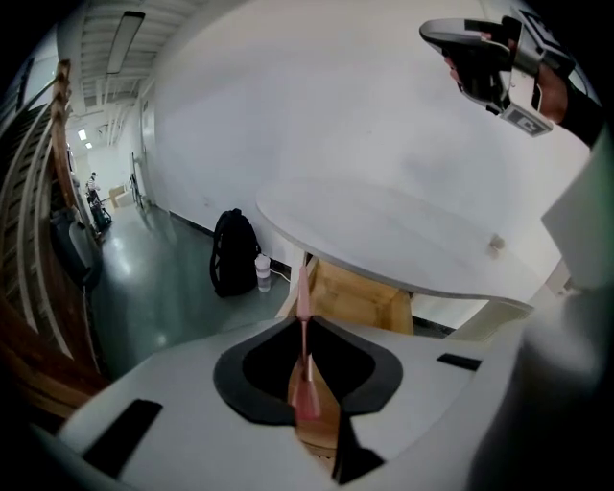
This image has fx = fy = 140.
Distance of pixel (262, 239) from the lens? Roughly is fine.

109 centimeters

Which of pixel (389, 168) and the black backpack is at the front, depth-wise?

Pixel (389, 168)

Based on this photo, what's the distance between pixel (409, 136) and pixel (189, 244)? Roughly is fine.

194 centimeters

Find the bottle. Give the pixel, then the depth in centimeters.

(262, 270), 89 centimeters

